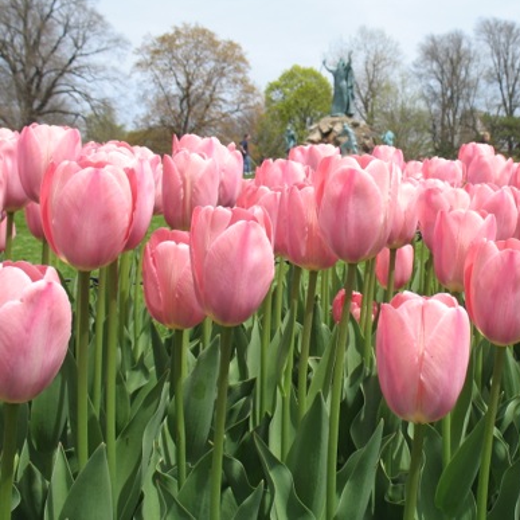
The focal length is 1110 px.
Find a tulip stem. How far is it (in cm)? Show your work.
Position in the image: (110, 374)
Opposite edges: (113, 261), (116, 511)
Span in pixels = sqrt((116 - 113)^2 + (511 - 261)^2) = 250 px
Actual span ≈ 16.1 cm
Distance = focal length * actual span / span in pixels = 1110 * 16.1 / 250 = 71.5 cm
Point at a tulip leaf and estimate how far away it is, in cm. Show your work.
Position in the image: (200, 401)
Opposite edges: (192, 462), (214, 339)
Span in pixels = sqrt((214 - 192)^2 + (462 - 339)^2) = 125 px
Actual span ≈ 9.1 cm
Distance = focal length * actual span / span in pixels = 1110 * 9.1 / 125 = 80.8 cm
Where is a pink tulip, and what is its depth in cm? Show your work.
Position in the image: (422, 355)
Opposite edges: (419, 422), (423, 297)
Span in pixels = sqrt((423 - 419)^2 + (422 - 297)^2) = 125 px
Actual span ≈ 6.7 cm
Distance = focal length * actual span / span in pixels = 1110 * 6.7 / 125 = 59.5 cm
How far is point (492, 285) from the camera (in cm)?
64.0
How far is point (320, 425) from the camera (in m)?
0.705
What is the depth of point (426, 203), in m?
0.878
